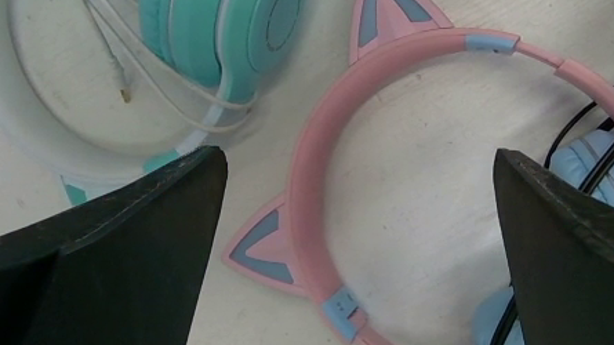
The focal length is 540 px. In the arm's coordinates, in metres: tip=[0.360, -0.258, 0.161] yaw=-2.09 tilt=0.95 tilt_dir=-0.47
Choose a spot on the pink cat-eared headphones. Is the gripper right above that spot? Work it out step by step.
Pink cat-eared headphones: at (307, 178)
Spot straight below the gripper: (388, 147)
Offset right in the picture ≈ -0.039 m
Offset up in the picture ≈ -0.016 m
Picture right, in the arm's axes = (cos(yaw), sin(yaw)) = (cos(-2.09), sin(-2.09)) = (-0.496, -0.868)
Picture up, in the arm's axes = (-sin(yaw), cos(yaw)) = (0.868, -0.496)
Move = offset right × picture right + offset up × picture up = -0.039 × (-0.496, -0.868) + (-0.016) × (0.868, -0.496) = (0.005, 0.042) m
Goal = tip + move = (0.360, -0.258) + (0.005, 0.042) = (0.365, -0.216) m
Distance to move = √(0.005² + 0.042²) = 0.042 m
Lined up (within 0.02 m)? 0.042 ≥ 0.02, so no
